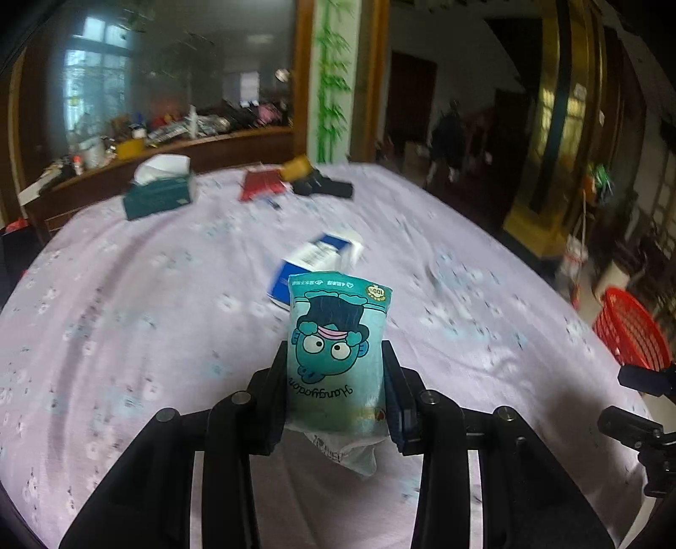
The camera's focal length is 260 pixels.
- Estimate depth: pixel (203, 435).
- Approx. 6.5 centimetres.
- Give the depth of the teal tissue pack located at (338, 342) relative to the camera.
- Approx. 10.3 centimetres.
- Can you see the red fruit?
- No.
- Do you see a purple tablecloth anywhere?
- Yes.
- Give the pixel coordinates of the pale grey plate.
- No pale grey plate in view.
